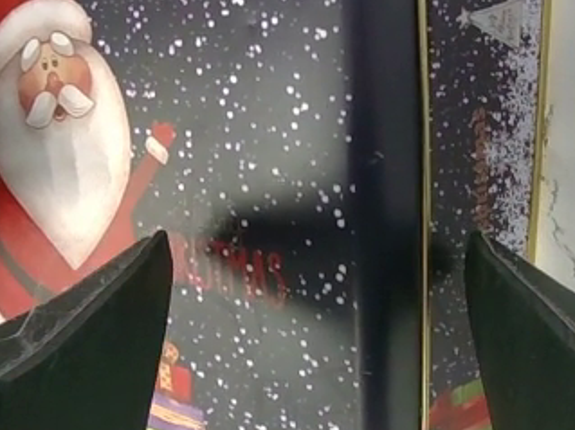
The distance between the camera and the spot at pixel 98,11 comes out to sixteen centimetres.
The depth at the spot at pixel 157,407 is nineteen centimetres.
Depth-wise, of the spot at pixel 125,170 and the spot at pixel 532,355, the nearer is the spot at pixel 532,355.
